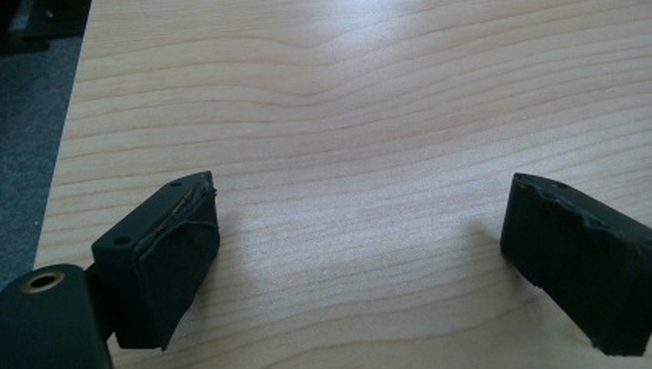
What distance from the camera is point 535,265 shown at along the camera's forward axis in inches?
2.89

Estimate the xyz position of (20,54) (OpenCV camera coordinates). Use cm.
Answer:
(-98.4, -42.0, 107.0)

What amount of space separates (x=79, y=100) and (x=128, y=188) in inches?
1.80

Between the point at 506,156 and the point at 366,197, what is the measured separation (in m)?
0.051

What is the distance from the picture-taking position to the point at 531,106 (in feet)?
0.399

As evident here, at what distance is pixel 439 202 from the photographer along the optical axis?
0.106 meters

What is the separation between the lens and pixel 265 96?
12.4 centimetres

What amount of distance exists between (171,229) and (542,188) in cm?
7.9

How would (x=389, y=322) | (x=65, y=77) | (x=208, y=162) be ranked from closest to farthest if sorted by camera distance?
1. (x=389, y=322)
2. (x=208, y=162)
3. (x=65, y=77)

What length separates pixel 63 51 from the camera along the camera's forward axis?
1.069m

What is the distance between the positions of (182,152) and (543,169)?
0.122 meters

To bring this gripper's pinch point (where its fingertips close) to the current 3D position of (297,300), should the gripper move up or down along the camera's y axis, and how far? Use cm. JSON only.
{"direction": "down", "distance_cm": 2.5}

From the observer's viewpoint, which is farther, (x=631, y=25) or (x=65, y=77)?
(x=65, y=77)

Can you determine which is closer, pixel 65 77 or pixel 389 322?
pixel 389 322

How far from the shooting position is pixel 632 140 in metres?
0.115

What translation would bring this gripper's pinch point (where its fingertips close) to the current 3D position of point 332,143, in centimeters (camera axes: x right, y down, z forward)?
(-0.7, -2.2, 0.2)

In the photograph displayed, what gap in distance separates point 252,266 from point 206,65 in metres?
0.083

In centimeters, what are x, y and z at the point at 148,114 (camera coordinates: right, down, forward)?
(-6.5, -2.6, 12.1)

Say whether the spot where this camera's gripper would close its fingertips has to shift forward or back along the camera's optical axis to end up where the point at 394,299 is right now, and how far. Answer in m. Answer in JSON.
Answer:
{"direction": "back", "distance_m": 0.019}

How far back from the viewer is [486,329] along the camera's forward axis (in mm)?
91

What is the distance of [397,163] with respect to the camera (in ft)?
0.367

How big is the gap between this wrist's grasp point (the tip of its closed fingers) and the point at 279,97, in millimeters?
49

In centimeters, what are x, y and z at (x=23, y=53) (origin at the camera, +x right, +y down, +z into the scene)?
(-97.7, -42.6, 107.3)

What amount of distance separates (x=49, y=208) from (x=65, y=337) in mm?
81

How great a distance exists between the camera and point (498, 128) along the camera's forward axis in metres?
0.118

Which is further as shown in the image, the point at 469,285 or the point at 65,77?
the point at 65,77

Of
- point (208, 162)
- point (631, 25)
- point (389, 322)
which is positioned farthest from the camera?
point (631, 25)
